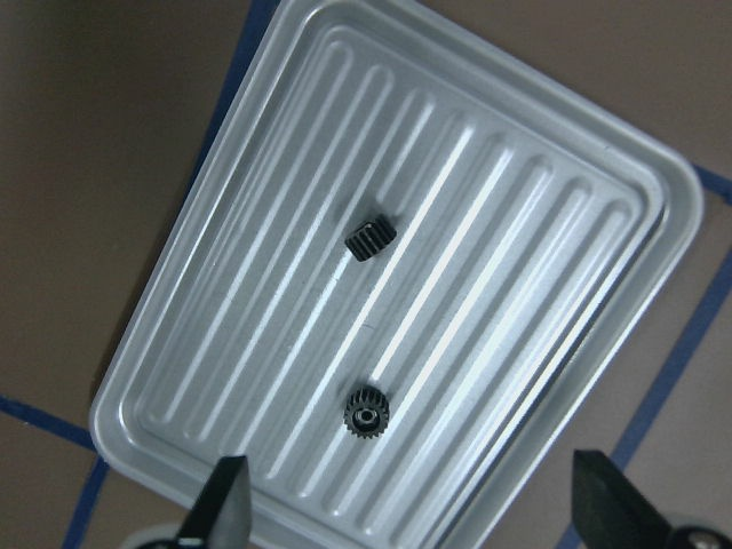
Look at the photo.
**Question:** In the frame, are the jaws right or left of the ribbed silvery tray at <544, 217>?
**Answer:** Left.

**Question:** In the picture, is the small black bearing gear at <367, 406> further left or further right than the ribbed silvery tray at <544, 217>?
**Answer:** Left.

**Question:** In the image, is the small black bearing gear up or down from the ribbed silvery tray at <544, 217>?
**Answer:** Down.

